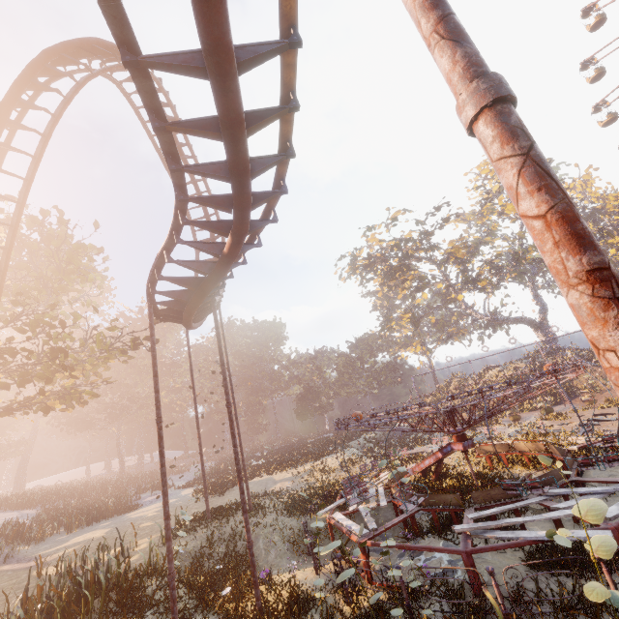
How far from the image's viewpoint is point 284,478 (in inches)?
960

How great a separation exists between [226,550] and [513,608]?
1099cm

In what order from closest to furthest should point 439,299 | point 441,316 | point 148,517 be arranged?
point 148,517
point 441,316
point 439,299

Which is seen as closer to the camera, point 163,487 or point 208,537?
point 163,487

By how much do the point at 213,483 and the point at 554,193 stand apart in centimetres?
3356

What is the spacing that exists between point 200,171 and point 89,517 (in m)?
30.4

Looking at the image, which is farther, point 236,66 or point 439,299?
point 439,299

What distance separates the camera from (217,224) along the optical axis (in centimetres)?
696

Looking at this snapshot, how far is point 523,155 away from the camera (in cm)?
119

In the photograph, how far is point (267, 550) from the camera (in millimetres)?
12469

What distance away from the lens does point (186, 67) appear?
3.75 metres

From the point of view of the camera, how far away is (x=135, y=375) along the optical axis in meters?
56.2

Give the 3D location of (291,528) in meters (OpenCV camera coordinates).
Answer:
(-0.77, 9.41, 13.30)

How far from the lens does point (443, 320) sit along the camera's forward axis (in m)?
60.7

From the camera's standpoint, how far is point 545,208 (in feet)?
3.71

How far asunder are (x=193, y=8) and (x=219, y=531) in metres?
17.3

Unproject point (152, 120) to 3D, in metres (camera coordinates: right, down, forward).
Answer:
(-2.32, -2.80, 4.58)

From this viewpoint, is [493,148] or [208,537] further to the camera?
[208,537]

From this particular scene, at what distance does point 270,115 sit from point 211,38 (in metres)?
1.57

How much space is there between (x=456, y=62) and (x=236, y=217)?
5.24m

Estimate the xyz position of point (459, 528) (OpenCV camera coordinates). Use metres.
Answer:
(3.78, 5.51, 7.79)

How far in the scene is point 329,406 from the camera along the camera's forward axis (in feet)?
181

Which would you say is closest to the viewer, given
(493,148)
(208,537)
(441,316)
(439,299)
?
(493,148)
